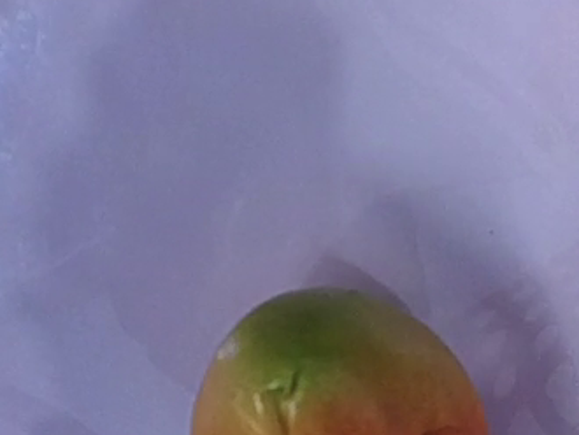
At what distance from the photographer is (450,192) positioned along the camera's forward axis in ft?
0.319

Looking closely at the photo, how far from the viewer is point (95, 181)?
0.304ft

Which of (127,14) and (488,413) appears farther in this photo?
(488,413)

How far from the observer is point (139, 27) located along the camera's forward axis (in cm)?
8.5

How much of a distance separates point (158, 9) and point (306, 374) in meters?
0.056

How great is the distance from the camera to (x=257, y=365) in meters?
0.071

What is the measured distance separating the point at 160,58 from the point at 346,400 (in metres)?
0.056

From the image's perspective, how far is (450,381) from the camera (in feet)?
0.246

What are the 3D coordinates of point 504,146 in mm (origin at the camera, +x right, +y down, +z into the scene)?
(36, -12, 95)

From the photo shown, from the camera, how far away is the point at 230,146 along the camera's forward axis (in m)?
0.092

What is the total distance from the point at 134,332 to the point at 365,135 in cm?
5.3

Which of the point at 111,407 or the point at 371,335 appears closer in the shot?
the point at 371,335

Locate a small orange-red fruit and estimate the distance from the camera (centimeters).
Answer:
(344,432), 6.6 centimeters

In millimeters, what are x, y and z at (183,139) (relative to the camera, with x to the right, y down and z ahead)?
(-17, -12, 91)

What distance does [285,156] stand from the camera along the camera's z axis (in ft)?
0.307

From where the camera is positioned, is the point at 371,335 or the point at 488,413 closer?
the point at 371,335

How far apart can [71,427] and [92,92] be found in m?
0.066

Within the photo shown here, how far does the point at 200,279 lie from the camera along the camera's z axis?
0.100 m
